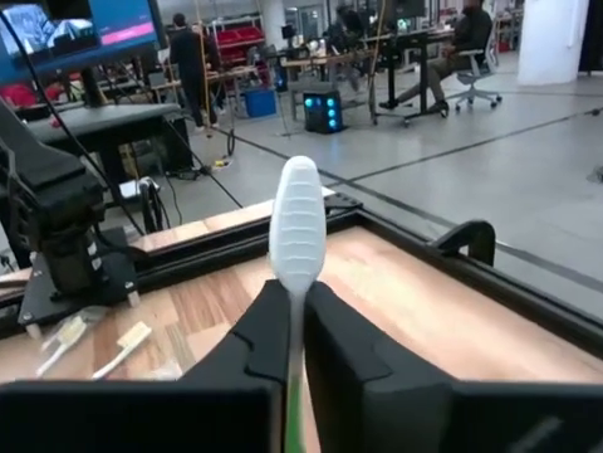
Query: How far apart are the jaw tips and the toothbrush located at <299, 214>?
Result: 2.3 cm.
